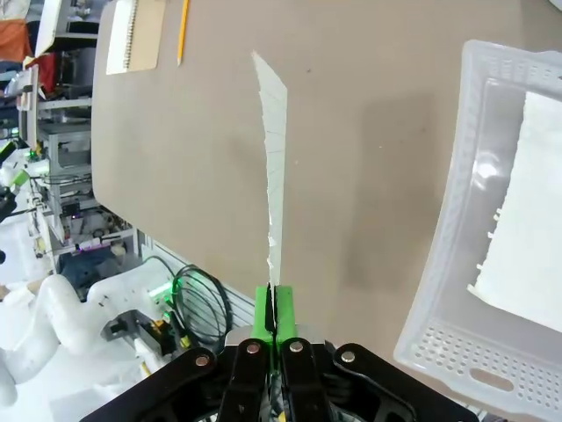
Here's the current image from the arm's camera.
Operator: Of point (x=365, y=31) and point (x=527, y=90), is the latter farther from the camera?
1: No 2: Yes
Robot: 1
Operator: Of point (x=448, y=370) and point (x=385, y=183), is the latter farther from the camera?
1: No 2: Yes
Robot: 2
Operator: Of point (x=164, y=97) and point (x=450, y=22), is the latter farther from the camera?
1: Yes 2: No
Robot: 2
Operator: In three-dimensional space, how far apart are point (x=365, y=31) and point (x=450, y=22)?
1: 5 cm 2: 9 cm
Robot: 2
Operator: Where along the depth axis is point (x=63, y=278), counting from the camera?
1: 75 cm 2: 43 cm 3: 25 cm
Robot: 1
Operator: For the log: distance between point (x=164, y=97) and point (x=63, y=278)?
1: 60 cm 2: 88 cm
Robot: 1
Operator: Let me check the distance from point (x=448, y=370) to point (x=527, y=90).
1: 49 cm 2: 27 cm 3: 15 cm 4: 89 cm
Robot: 2
